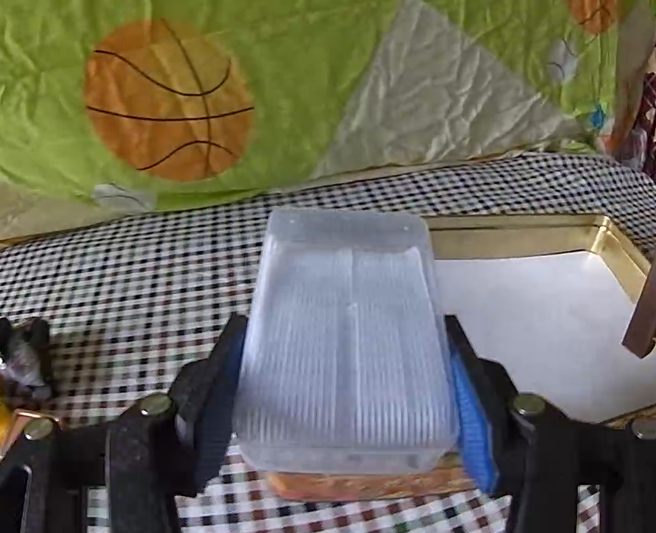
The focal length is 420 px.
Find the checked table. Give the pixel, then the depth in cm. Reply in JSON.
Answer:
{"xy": [164, 259], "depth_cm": 36.5}

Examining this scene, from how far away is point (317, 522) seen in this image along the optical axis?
18.6 centimetres

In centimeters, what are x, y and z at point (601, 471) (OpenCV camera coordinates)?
(5.5, 4.4, 6.4)

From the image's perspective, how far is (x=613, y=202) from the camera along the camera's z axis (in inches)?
16.58

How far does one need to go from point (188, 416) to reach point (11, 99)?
0.36m

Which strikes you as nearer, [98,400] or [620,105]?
[98,400]

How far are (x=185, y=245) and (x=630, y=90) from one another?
0.77 meters

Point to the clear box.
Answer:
(348,352)

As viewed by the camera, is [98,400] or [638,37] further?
[638,37]

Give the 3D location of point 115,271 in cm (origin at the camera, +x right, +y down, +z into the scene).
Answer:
(-19.9, 0.9, 35.3)

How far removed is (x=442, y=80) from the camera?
40.8 centimetres

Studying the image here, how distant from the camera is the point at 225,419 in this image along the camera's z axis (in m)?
0.09

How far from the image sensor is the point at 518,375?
0.25 meters

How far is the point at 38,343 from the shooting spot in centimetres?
24.9

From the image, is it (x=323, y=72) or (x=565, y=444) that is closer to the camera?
(x=565, y=444)

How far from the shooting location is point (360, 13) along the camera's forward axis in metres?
0.34

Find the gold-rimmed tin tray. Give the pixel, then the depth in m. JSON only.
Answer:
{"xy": [610, 231], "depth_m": 0.307}

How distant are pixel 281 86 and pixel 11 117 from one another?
0.865ft

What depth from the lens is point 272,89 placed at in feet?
1.17

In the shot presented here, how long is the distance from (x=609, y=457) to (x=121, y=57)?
39.1 centimetres
